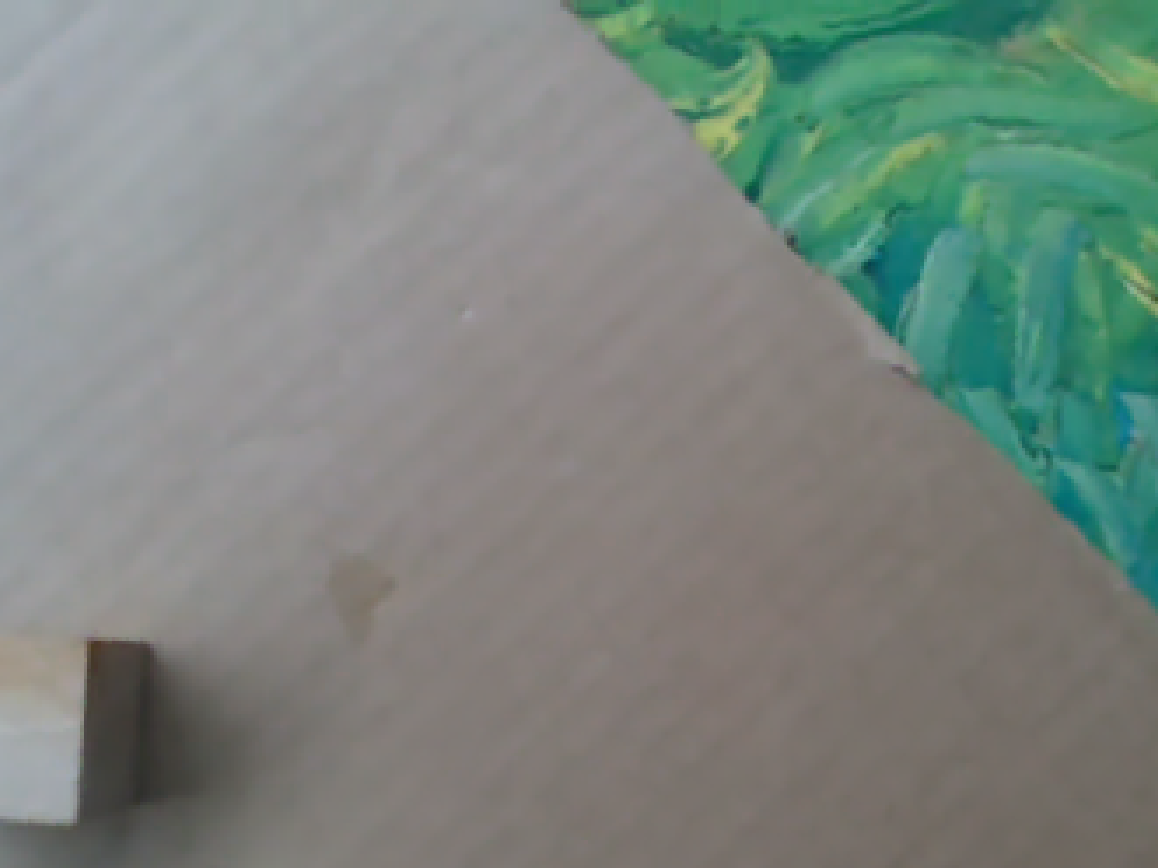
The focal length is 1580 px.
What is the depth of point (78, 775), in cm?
25.8
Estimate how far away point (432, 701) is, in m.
0.29
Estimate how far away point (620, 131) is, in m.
0.30
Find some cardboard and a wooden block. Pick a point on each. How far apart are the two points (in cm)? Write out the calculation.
Cardboard: at (323, 369), depth ≈ 29.2 cm
Wooden block: at (19, 701), depth ≈ 25.8 cm
Offset in the image plane ≈ 7.2 cm
Depth offset = 29.2 - 25.8 = 3.4 cm
Distance = sqrt(offset in the image plane^2 + depth offset^2) = sqrt(7.2^2 + 3.4^2) = 8.0 cm
